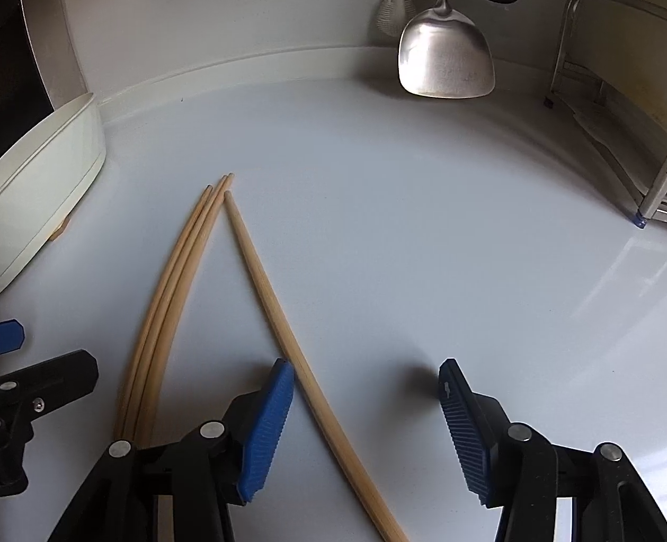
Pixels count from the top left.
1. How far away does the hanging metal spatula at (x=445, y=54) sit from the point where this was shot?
The depth is 23.9 centimetres.
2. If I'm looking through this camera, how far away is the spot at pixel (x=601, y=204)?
I'd say 17.6 centimetres.
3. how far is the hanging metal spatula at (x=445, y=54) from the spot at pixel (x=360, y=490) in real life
Best guess: 32.6 centimetres.
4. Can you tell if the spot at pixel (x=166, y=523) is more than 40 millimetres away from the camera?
yes
